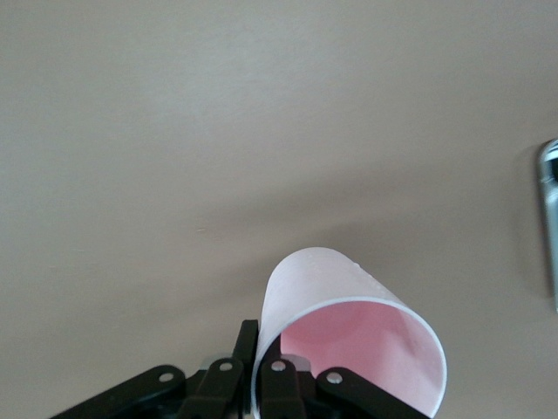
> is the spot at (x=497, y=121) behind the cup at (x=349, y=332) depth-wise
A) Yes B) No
A
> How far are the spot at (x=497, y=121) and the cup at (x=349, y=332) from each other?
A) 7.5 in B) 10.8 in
B
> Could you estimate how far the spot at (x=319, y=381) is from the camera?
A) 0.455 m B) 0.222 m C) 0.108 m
C
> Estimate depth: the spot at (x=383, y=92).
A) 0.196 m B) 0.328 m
B
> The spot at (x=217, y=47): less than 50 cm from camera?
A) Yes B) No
A
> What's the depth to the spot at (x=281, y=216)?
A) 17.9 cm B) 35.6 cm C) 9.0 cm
B
